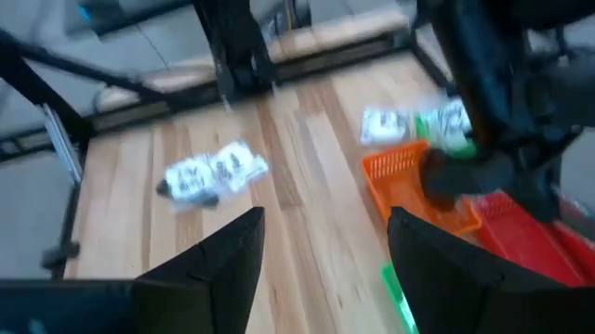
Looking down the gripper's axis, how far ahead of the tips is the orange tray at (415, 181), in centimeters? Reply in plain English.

The forward offset of the orange tray at (415, 181) from the gripper's fingertips along the gripper's axis is 35.3 centimeters.

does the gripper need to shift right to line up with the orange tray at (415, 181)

yes

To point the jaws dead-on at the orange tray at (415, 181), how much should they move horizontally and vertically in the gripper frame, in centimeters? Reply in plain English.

To line the gripper up with the orange tray at (415, 181) in its own frame, it should move 17.9 centimeters right and 13.6 centimeters down.

